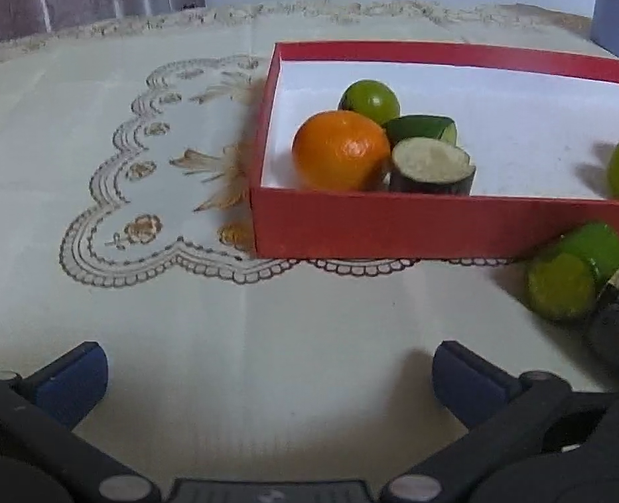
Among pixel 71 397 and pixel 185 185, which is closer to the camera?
pixel 71 397

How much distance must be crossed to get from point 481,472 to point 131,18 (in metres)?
0.61

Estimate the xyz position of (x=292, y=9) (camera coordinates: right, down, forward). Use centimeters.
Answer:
(-1.6, -27.0, 51.0)

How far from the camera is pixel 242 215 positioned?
217 mm

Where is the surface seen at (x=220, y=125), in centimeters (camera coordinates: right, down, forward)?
(-5.3, -7.6, 28.9)

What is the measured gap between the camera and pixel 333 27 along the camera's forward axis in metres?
0.46

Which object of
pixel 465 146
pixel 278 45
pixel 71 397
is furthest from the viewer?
pixel 278 45

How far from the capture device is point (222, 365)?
15.5 cm

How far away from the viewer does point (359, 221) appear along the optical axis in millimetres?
180

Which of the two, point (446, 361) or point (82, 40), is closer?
point (446, 361)

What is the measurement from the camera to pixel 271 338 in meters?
0.16

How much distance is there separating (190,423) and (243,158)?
156 millimetres

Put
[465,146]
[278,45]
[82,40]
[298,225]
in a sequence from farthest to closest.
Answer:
[82,40], [278,45], [465,146], [298,225]

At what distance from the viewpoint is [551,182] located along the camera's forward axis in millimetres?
237

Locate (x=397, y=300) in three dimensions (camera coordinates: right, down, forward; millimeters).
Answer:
(32, 18, 178)

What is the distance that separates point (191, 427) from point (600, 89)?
357 mm

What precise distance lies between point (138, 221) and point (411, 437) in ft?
0.49

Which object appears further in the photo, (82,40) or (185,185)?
(82,40)

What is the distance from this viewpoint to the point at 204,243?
0.20 meters

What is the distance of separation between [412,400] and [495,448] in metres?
0.08

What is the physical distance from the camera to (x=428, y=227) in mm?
180

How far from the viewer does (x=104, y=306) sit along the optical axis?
0.17 meters

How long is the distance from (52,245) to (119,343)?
7.3 centimetres
